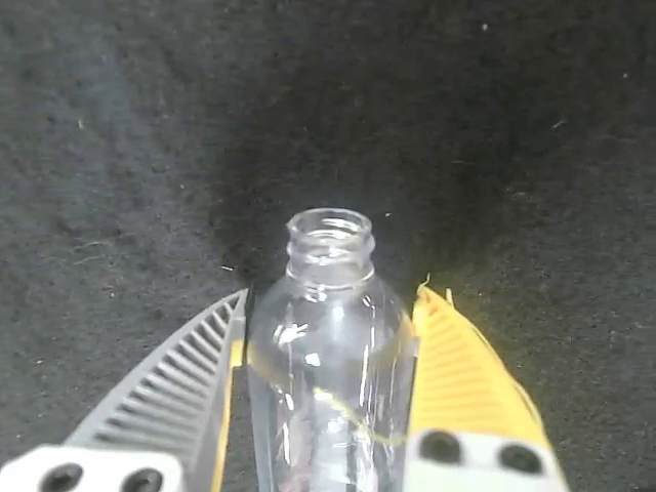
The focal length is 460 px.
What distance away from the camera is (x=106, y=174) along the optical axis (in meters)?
0.114

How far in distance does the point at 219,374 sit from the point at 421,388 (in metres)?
0.041

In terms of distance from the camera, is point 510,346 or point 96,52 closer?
point 96,52

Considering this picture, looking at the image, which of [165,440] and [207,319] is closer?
[165,440]

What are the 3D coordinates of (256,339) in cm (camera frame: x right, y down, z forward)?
(-1.5, 2.5, 11.5)

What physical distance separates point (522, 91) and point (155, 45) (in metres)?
0.082

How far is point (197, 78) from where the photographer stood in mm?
104

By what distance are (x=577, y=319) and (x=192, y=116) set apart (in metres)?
0.116

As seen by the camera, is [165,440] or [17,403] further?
[17,403]

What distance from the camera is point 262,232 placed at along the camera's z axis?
0.394ft

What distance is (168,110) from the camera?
0.107 m

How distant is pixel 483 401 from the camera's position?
8.8 centimetres

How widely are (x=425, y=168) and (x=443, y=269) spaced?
28 mm

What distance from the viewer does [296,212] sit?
0.386ft

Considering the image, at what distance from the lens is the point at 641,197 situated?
116 mm

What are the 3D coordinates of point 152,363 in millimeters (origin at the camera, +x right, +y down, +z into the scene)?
(-34, 25, 97)

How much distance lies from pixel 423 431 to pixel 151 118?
8.8 cm

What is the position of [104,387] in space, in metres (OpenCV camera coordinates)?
(-0.065, 0.045, 0.143)

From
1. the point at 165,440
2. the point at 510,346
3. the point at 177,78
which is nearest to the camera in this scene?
the point at 165,440

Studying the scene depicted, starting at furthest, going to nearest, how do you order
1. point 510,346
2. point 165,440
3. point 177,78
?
1. point 510,346
2. point 177,78
3. point 165,440

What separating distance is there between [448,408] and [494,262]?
4.9cm

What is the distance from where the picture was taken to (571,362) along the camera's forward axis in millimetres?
137

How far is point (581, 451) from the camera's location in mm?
154
